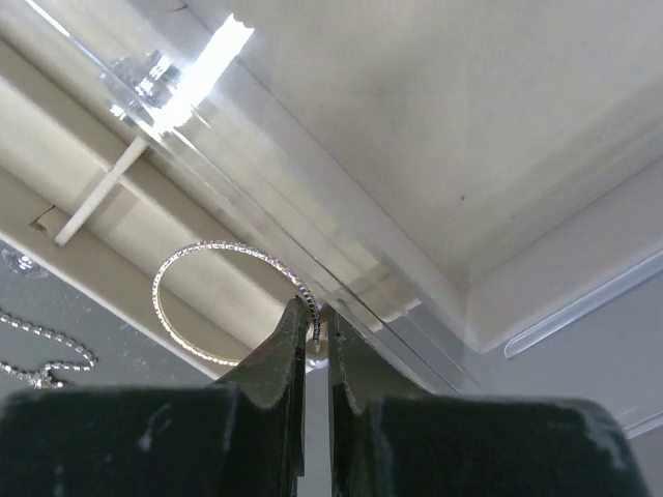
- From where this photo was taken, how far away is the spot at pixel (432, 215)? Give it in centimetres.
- 16.4 cm
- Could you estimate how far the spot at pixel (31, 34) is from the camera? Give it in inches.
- 5.3 in
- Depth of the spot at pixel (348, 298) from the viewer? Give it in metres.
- 0.187 m
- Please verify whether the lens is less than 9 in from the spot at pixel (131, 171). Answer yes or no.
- Yes
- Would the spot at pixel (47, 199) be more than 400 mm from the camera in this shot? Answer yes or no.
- No
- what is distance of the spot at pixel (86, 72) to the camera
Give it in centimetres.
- 14.1 cm
